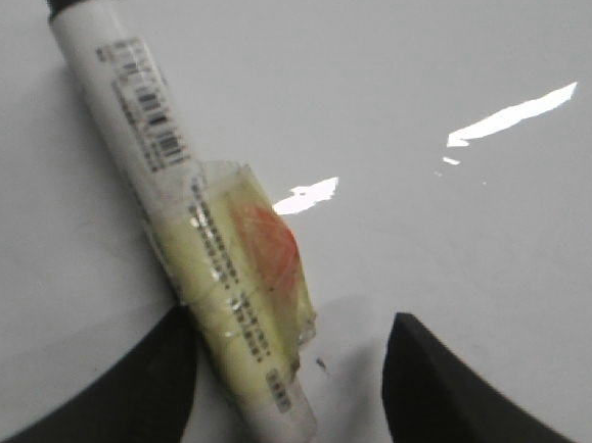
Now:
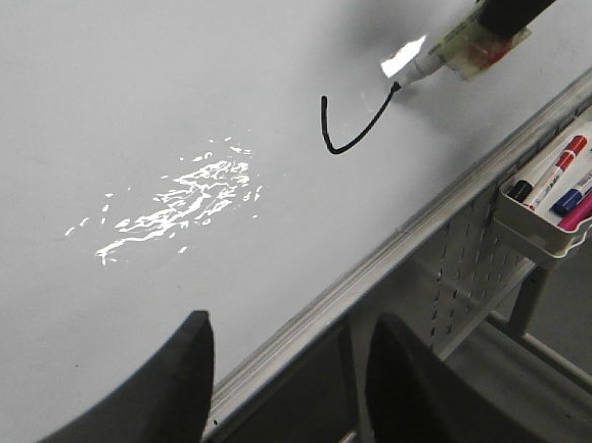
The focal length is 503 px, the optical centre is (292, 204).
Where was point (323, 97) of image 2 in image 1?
out of view
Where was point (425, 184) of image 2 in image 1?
out of view
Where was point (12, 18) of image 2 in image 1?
out of view
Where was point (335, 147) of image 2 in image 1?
out of view
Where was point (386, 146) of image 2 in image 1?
out of view
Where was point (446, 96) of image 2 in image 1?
out of view
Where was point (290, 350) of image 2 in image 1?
out of view
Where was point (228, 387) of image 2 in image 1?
out of view
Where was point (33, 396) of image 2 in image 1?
out of view
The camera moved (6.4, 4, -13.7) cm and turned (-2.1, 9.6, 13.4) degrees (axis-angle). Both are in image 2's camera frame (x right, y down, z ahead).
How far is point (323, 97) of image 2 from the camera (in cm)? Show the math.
In image 1: out of view, so can't triangulate
Depth ≈ 30.3 cm
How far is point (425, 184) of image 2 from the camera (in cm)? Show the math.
In image 1: out of view, so can't triangulate
Depth ≈ 32.6 cm
